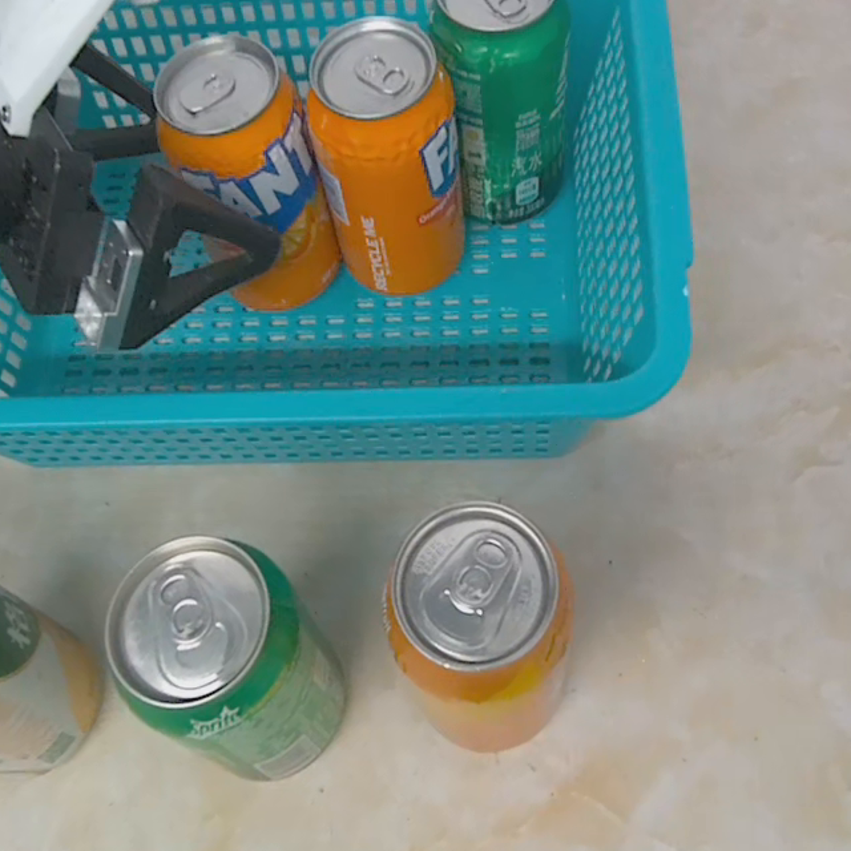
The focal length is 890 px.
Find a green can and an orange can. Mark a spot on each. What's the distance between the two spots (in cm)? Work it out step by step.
Green can: pixel (493, 15), depth ~ 38.0 cm
Orange can: pixel (387, 142), depth ~ 37.0 cm
Offset across the image ~ 7.0 cm
Depth offset = 38.0 - 37.0 = 1.0 cm
Straight-line distance = sqrt(offset across the image**2 + depth offset**2) = sqrt(7.0**2 + 1.0**2) = 7.1 cm
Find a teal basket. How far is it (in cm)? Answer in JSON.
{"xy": [545, 342], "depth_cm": 44.6}
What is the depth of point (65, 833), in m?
0.373
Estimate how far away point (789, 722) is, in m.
0.370
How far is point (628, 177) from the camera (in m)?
0.380
